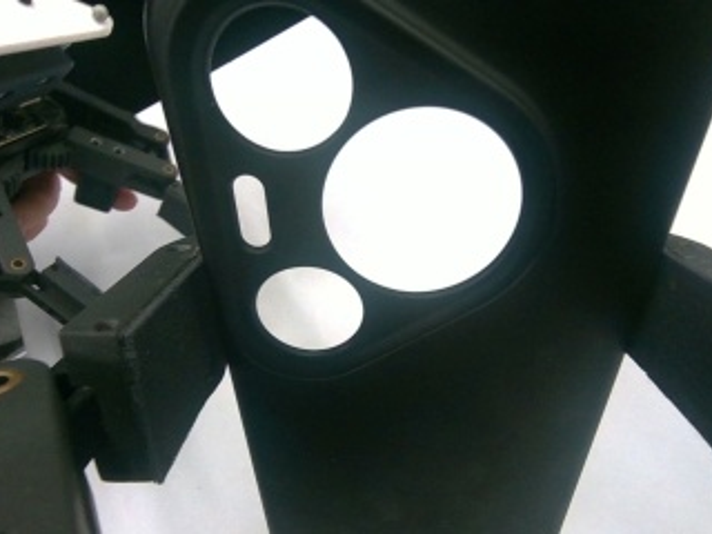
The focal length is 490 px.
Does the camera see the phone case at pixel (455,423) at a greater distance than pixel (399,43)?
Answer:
yes
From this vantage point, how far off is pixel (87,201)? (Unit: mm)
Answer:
256 millimetres
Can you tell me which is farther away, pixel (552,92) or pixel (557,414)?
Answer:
pixel (557,414)
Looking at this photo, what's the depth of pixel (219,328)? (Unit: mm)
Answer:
86 millimetres
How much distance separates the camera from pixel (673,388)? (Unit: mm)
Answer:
75 millimetres
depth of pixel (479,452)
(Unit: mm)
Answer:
95 millimetres
